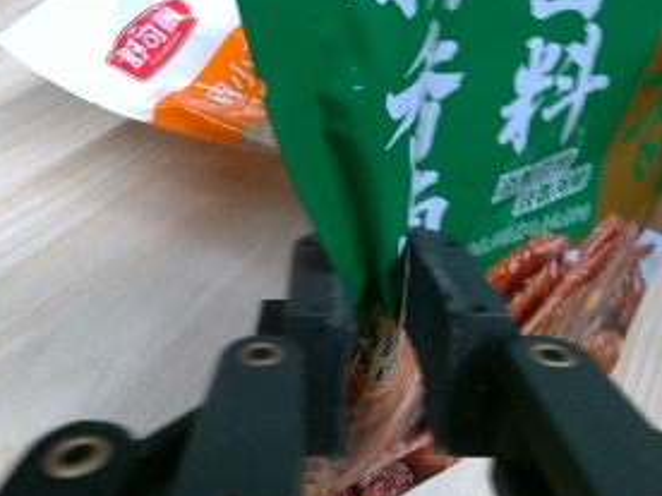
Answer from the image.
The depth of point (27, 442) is 17 centimeters.
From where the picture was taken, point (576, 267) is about 15 centimeters away.
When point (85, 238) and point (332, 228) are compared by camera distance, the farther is point (85, 238).
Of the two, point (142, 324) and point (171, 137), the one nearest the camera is point (142, 324).
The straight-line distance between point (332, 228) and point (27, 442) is 14 centimeters.
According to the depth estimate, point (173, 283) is 21 centimeters from the camera.
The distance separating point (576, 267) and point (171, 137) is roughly 19 centimeters.
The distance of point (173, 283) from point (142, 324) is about 2 centimeters.
